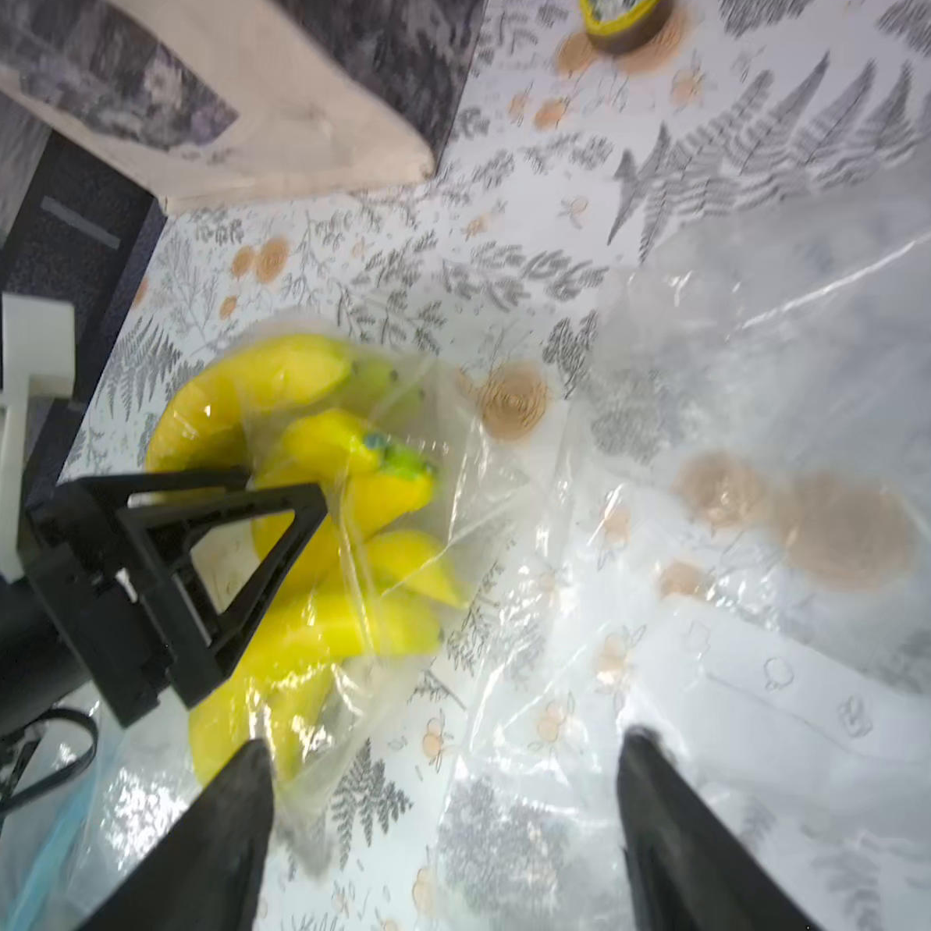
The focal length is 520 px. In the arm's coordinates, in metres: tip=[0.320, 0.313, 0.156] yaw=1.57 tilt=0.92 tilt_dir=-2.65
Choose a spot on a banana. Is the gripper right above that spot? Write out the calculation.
Banana: pixel (331, 634)
Going straight down, the gripper lands at: (631, 703)
Offset right in the image: about -0.112 m
Offset up in the image: about 0.025 m
Image right, in the arm's axes = (cos(yaw), sin(yaw)) = (cos(1.57), sin(1.57)) = (0.001, 1.000)
Image up, in the arm's axes = (-sin(yaw), cos(yaw)) = (-1.000, 0.001)
Move = offset right * image right + offset up * image up = -0.112 * (0.001, 1.000) + 0.025 * (-1.000, 0.001) = (-0.025, -0.112) m
Target = tip + move = (0.320, 0.313) + (-0.025, -0.112) = (0.295, 0.201) m
Length of the move = sqrt((-0.025)^2 + (-0.112)^2) = 0.115 m
Lined up (within 0.02 m)? 0.115 >= 0.02, so no
